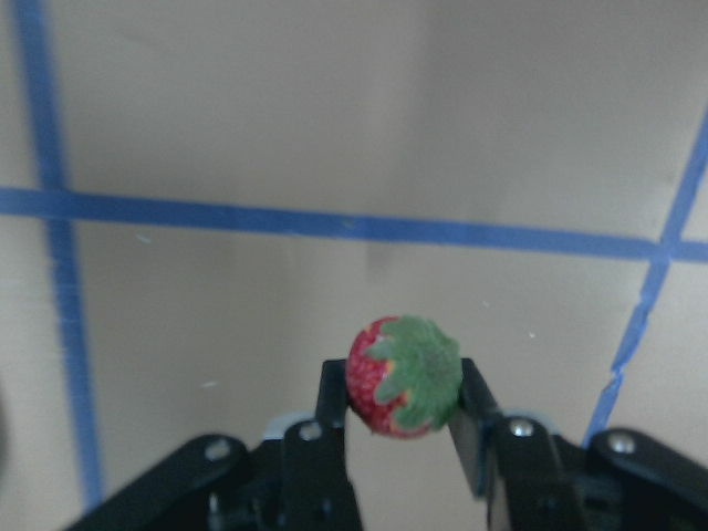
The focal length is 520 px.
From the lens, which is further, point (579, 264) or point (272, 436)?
point (579, 264)

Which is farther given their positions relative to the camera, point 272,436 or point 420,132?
point 420,132

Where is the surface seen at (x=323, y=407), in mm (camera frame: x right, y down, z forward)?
(-9, 34, 124)

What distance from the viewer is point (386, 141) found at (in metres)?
0.183

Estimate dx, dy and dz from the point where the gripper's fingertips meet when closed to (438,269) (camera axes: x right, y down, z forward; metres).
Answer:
(0.019, -0.036, 0.049)

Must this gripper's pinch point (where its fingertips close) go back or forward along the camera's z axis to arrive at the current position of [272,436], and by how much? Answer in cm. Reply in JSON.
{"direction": "back", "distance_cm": 4.5}

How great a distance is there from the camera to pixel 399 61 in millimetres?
172

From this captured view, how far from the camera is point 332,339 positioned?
21.4cm

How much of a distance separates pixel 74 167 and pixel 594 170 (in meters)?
0.187

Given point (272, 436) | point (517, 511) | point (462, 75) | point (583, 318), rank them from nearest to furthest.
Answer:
point (517, 511) → point (272, 436) → point (462, 75) → point (583, 318)

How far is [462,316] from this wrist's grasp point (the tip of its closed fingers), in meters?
0.069

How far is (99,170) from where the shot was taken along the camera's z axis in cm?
17.2

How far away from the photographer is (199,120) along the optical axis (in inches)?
6.71

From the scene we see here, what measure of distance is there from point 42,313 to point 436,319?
5.97 inches

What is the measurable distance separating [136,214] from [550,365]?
187mm

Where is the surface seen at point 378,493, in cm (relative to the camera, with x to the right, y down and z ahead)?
(0.8, 11.4, 25.6)

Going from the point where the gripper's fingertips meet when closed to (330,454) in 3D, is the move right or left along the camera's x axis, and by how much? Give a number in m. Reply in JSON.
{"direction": "left", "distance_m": 0.018}

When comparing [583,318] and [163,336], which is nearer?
[163,336]

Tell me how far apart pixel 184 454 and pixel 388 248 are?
11.6cm

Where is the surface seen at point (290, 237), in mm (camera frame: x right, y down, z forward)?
(-27, -10, 192)

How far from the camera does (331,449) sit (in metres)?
0.105

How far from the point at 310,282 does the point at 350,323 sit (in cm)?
2.5

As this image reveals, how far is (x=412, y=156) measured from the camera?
0.186 meters

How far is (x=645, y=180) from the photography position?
20.5 cm

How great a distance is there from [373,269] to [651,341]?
0.141 meters

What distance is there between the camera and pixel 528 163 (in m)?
0.195

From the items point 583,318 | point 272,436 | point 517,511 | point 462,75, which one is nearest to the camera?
point 517,511
